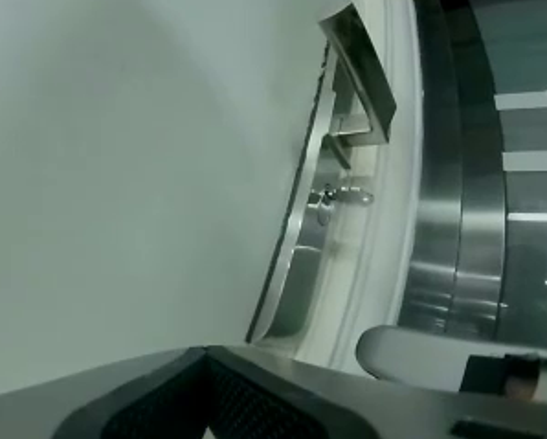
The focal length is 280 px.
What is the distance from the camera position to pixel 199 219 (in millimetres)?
154

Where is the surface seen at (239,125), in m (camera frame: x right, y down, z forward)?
(-0.021, -0.063, 0.178)

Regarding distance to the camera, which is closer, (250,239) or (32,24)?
(32,24)

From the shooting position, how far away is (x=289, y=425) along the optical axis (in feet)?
0.222

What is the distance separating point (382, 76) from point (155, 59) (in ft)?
0.524

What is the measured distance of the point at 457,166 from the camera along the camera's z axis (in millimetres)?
609

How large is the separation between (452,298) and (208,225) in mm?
573

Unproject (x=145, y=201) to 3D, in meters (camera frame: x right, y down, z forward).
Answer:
(-0.062, -0.009, 0.126)

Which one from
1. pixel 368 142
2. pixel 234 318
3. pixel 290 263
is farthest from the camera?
pixel 368 142

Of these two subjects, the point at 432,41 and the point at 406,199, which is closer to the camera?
the point at 406,199

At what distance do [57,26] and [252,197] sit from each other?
151 mm

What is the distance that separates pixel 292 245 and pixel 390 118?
0.132 m

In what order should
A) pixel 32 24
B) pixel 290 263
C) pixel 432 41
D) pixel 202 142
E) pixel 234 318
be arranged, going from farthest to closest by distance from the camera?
pixel 432 41
pixel 290 263
pixel 234 318
pixel 202 142
pixel 32 24

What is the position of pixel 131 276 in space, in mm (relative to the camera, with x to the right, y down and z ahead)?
(-68, 29, 121)

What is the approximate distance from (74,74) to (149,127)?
44mm

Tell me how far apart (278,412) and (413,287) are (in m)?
0.510

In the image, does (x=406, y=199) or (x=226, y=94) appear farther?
(x=406, y=199)

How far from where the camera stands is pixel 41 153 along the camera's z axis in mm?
84

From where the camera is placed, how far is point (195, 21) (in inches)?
5.59

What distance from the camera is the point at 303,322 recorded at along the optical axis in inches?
9.78

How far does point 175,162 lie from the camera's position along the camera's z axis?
0.139 metres

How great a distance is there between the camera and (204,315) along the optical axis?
16.1 cm

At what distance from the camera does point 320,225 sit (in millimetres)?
246
